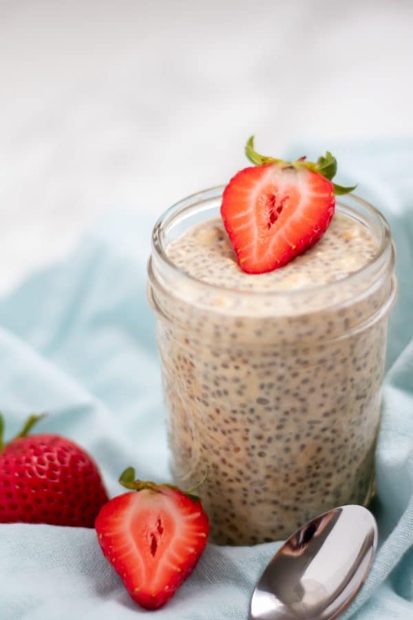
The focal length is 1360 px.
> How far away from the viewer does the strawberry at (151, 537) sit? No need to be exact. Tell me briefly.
In this image, the depth of the strawberry at (151, 537) is roughly 39cm.
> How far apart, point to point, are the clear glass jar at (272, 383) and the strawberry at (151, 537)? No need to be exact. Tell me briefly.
From the clear glass jar at (272, 383) to the strawberry at (151, 537) it is 6cm.
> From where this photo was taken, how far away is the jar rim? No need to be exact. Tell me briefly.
Seen from the camera, the jar rim lies at a depth of 37cm.
